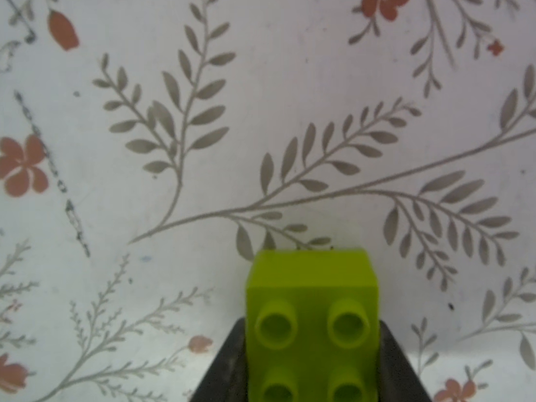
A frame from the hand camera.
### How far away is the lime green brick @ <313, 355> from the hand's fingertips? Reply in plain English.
Distance from the fingertips to the lime green brick @ <313, 355>: 20 mm.

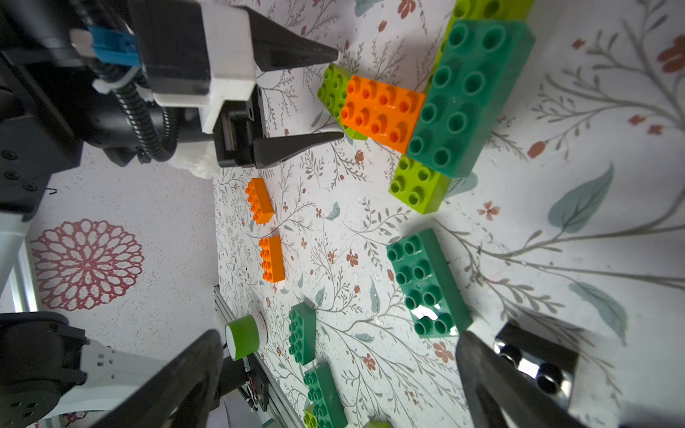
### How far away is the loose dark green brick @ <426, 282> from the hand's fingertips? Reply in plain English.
Distance from the fingertips to the loose dark green brick @ <426, 282>: 88 mm.

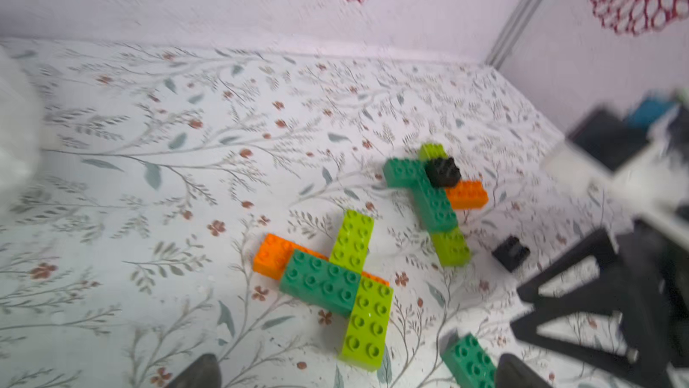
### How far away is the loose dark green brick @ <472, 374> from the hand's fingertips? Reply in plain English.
Distance from the fingertips to the loose dark green brick @ <472, 374>: 203 mm.

